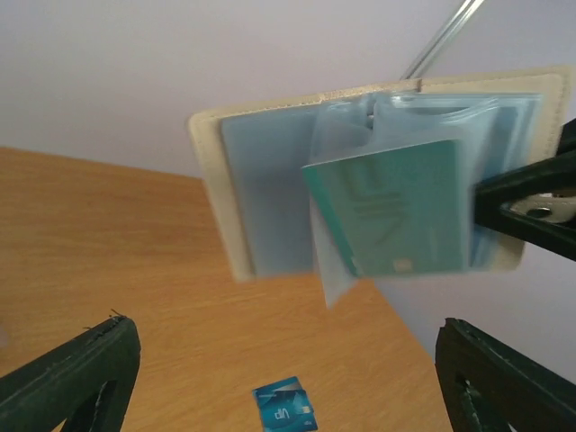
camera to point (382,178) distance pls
The camera is 14.1 cm from point (382,178).

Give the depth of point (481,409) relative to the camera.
About 8.0 cm from the camera.

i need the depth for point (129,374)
I'd estimate 9.0 cm.

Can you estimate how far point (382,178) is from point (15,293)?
Roughly 41.4 cm in a straight line.

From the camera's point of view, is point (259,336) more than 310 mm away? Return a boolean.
true

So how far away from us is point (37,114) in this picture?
50.8 cm or so.

